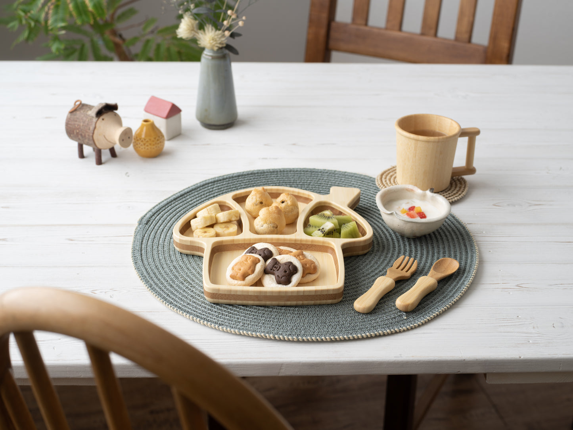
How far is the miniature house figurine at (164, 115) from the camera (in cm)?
116.4
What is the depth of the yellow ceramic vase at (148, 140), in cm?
107.8
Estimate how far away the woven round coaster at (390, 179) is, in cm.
101.1
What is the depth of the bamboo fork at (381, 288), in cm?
72.9
